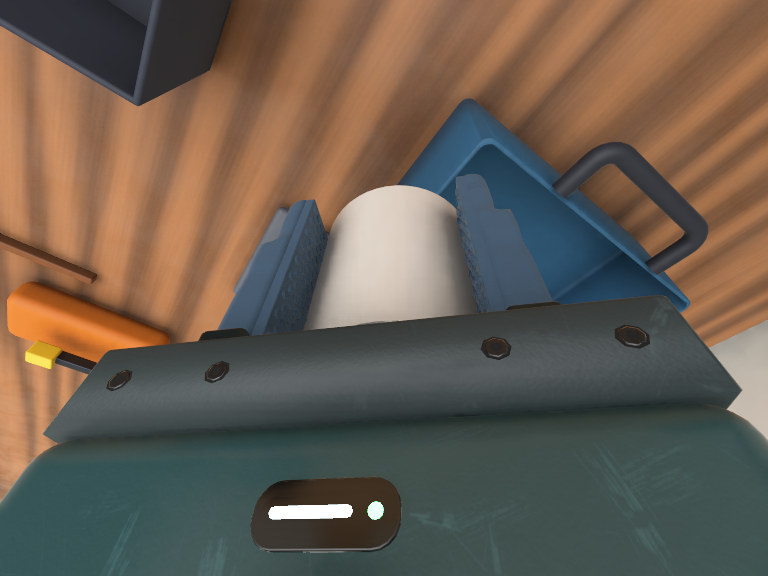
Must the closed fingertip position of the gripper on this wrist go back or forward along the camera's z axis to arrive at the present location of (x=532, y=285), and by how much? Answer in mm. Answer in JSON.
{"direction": "back", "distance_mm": 63}

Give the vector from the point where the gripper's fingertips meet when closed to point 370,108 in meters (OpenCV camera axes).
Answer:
(-0.012, -0.105, 0.127)

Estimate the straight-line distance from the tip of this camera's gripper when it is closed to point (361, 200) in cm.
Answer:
1.2

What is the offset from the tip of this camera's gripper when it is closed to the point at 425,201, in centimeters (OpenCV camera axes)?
(1.5, -0.2, -0.4)

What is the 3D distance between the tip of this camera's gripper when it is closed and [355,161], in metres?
0.174

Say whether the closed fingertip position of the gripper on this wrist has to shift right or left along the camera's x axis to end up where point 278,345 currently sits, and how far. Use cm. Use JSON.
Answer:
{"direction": "left", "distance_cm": 2.2}

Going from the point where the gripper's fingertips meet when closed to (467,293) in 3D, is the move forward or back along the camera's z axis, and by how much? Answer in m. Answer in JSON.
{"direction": "back", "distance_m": 0.037}

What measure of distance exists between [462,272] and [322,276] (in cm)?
4.9

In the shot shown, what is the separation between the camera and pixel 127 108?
0.283 meters

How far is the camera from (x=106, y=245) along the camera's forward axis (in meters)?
0.372

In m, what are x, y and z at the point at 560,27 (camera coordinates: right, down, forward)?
(0.117, -0.173, 0.239)

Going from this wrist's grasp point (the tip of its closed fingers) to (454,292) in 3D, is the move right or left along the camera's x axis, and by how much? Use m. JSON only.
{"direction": "right", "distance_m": 0.020}

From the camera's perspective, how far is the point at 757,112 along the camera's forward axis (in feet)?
0.880

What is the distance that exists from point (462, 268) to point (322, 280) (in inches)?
1.91

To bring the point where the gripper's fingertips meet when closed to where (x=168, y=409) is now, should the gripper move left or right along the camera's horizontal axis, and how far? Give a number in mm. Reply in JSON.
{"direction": "left", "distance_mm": 39}

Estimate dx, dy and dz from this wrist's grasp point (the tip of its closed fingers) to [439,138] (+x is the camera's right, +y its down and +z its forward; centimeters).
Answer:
(4.0, -7.9, 12.0)

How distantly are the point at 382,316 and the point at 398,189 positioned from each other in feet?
0.241

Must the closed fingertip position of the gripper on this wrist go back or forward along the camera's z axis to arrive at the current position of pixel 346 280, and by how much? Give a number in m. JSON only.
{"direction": "back", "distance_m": 0.037}

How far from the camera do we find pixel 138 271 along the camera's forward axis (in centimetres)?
39.4

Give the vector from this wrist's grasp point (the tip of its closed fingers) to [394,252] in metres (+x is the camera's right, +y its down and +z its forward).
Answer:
(0.002, 0.021, -0.033)
